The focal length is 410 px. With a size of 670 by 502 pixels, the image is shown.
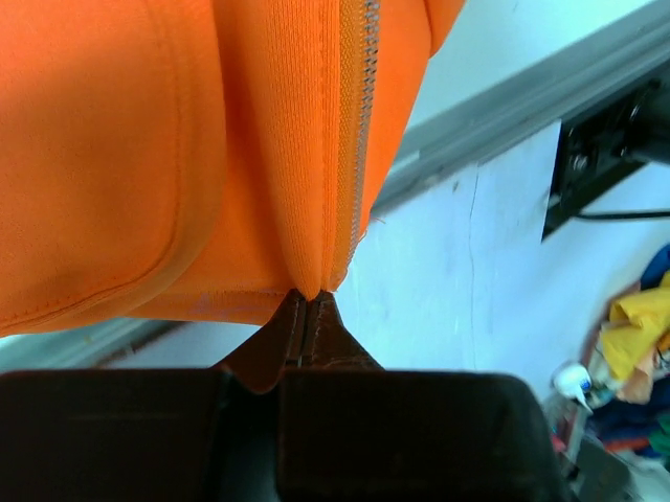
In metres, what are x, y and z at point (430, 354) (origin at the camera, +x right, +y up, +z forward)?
(0.093, -0.089, 0.369)

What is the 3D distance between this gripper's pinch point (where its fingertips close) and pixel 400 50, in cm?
10.9

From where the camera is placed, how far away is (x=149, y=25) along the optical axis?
0.391 ft

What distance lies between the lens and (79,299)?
0.480 feet

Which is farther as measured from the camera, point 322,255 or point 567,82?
point 567,82

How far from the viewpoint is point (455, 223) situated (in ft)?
0.993

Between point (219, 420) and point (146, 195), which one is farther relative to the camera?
point (146, 195)

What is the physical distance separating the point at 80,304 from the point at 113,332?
0.060m

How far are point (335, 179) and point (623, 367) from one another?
0.626 m

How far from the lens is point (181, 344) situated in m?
0.222

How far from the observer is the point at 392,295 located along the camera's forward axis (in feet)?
0.985

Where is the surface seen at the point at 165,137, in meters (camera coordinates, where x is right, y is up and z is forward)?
(-0.053, 0.038, 0.134)

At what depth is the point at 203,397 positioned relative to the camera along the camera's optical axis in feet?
0.121

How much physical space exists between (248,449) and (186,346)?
19.1 cm

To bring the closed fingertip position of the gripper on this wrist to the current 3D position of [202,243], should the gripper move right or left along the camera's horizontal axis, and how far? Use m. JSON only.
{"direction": "left", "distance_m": 0.041}

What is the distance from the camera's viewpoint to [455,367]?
0.409 meters

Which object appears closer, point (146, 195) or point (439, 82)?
point (146, 195)

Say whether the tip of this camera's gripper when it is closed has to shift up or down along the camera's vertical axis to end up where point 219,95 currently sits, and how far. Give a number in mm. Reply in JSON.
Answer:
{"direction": "up", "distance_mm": 68}

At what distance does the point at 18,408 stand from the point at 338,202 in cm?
9.9

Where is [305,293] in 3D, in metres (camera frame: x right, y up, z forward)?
(-0.007, -0.013, 0.136)

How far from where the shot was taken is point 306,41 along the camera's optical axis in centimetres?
10.3

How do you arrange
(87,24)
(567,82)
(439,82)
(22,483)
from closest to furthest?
(22,483)
(87,24)
(439,82)
(567,82)

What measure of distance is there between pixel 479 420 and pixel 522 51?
0.960ft

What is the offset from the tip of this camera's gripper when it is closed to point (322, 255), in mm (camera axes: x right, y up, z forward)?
(4, 16, -20)

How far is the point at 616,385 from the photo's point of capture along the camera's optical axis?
1.924 feet

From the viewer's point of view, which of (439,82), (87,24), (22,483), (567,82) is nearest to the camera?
(22,483)

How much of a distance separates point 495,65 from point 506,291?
0.716 ft
